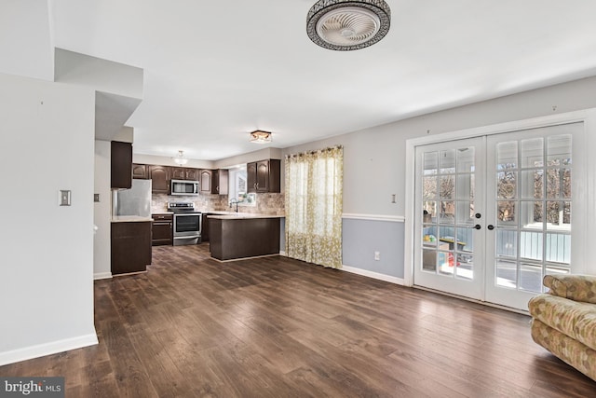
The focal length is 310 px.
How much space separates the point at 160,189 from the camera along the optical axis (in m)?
8.16

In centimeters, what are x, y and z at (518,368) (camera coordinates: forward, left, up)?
(219, -158, -121)

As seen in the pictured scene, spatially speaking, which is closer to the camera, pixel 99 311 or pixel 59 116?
pixel 59 116

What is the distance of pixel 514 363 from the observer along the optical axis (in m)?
2.25

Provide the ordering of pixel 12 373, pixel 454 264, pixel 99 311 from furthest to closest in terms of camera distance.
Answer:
pixel 454 264 → pixel 99 311 → pixel 12 373

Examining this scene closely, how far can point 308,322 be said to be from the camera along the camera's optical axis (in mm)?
2994

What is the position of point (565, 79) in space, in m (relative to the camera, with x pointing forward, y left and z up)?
(2.89, -2.53, 1.13)

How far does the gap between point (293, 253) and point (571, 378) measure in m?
4.72

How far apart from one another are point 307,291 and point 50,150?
310cm

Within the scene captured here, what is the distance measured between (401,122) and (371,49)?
2.23 m

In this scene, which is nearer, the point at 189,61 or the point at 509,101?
the point at 189,61

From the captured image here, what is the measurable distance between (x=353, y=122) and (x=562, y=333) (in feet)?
11.2

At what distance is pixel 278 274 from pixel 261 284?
0.66 meters

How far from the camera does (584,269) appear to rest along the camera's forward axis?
2865mm

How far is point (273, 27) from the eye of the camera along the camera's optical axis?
210cm

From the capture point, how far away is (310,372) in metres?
2.13

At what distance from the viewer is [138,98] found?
9.02 ft

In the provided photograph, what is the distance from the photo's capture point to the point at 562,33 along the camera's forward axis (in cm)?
212

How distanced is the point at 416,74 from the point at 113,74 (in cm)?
269

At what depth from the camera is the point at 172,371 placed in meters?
2.12

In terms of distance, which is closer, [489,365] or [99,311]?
[489,365]

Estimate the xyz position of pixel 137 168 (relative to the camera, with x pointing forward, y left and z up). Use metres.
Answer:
(7.84, 4.12, 0.79)

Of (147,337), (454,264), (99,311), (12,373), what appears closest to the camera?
(12,373)
